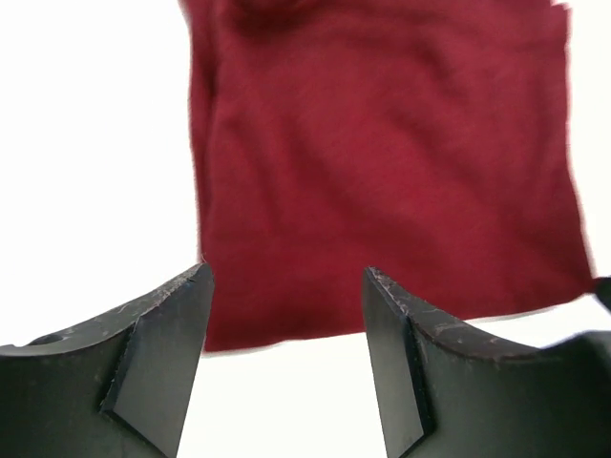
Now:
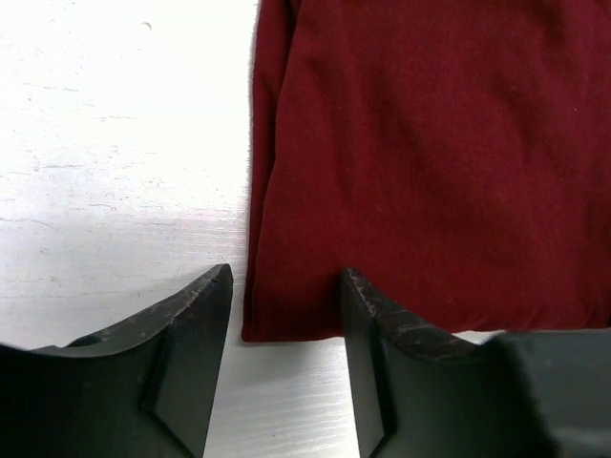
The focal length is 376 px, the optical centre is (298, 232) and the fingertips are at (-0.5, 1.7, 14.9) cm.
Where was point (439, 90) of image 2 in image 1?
[344, 128]
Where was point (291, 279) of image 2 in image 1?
[235, 300]
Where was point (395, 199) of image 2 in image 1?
[318, 222]
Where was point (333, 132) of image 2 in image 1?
[256, 173]
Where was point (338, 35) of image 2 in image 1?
[249, 98]
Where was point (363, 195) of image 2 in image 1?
[288, 222]
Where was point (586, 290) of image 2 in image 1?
[507, 280]
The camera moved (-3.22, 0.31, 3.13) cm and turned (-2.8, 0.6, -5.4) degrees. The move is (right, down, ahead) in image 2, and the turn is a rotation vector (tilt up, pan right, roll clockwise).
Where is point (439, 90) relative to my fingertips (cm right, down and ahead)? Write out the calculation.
Same point in image 1: (344, 128)
Lens distortion: small
Corrected for the turn = (344, 128) rotated by (2.8, -0.6, 5.4) degrees = (351, 113)
Parallax in x = 351 - 439 = -88 px
Pixels from centre = 351 - 298 = 53 px
Depth = (focal length * move right - pixels from centre * move ahead) / parallax = (376 * (-3.22) - 53 * 3.13) / (-88) = (-1210.72 - 165.89) / (-88) = -1376.61 / (-88) = 15.6 cm
Right of the camera = (x - centre x) * depth / focal length = (439 - 298) * 15.6 / 376 = 5.8 cm
Down from the camera = (y - centre y) * depth / focal length = (90 - 232) * 15.6 / 376 = -5.9 cm
Offset = (right, down, depth) - fingertips = (5.8, -5.9, 15.6) - (-0.5, 1.7, 14.9) = (6.3, -7.6, 0.7) cm
Is that point where the fingertips would close? no
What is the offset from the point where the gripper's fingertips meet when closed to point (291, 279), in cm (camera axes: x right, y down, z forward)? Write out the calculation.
Same point in image 1: (235, 300)
Lens distortion: small
Corrected for the turn = (235, 300) rotated by (2.8, -0.6, 5.4) degrees = (226, 275)
Parallax in x = 226 - 291 = -65 px
Pixels from centre = 226 - 298 = -72 px
Depth = (focal length * move right - pixels from centre * move ahead) / parallax = (376 * (-3.22) - (-72) * 3.13) / (-65) = (-1210.72 - (-225.36)) / (-65) = -985.36 / (-65) = 15.2 cm
Right of the camera = (x - centre x) * depth / focal length = (291 - 298) * 15.2 / 376 = -0.3 cm
Down from the camera = (y - centre y) * depth / focal length = (279 - 232) * 15.2 / 376 = 1.9 cm
Offset = (right, down, depth) - fingertips = (-0.3, 1.9, 15.2) - (-0.5, 1.7, 14.9) = (0.2, 0.2, 0.3) cm
Is that point where the fingertips would close? yes
